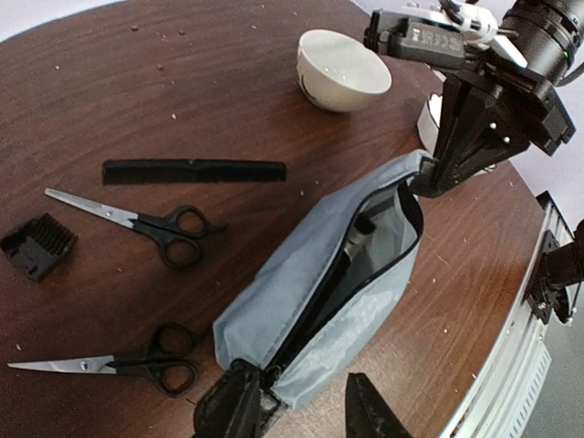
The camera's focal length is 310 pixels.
Less than 20in between the lens and the spot at <78, 51>? True or false?
Answer: True.
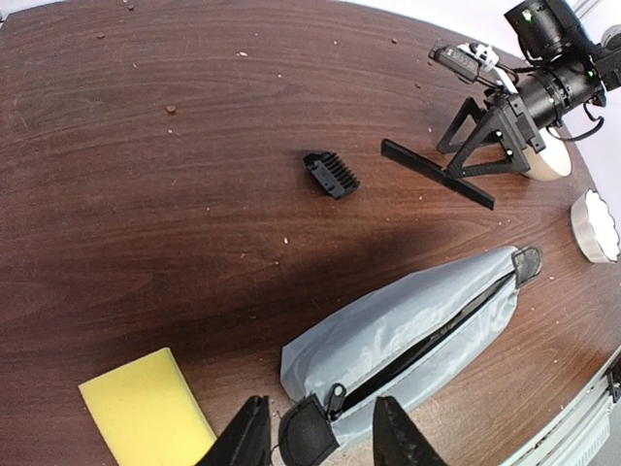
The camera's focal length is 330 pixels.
Less than 5.2in between the lens and the spot at <353, 282>? True or false?
Answer: False.
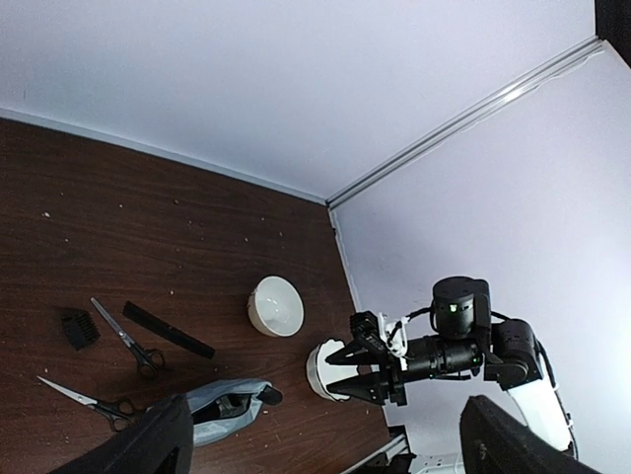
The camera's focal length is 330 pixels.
Less than 42in between the lens and the spot at <501, 232>? True or false?
Answer: True.
